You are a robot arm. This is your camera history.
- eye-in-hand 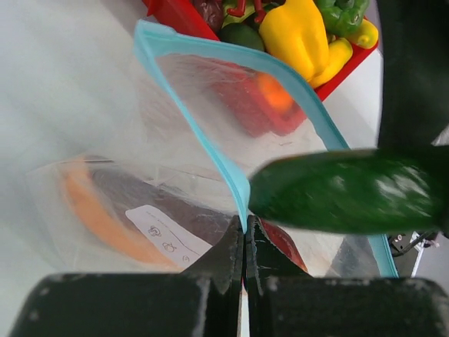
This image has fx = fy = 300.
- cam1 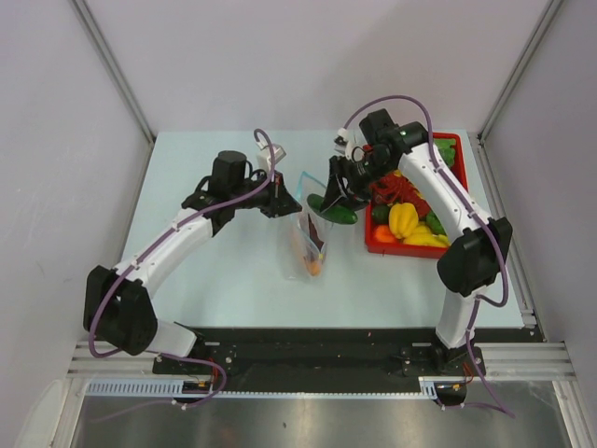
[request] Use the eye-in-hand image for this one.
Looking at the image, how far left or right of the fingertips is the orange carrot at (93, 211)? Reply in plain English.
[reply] Estimate: 6.0 inches left.
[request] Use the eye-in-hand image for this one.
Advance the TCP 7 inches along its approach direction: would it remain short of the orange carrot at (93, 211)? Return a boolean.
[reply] False
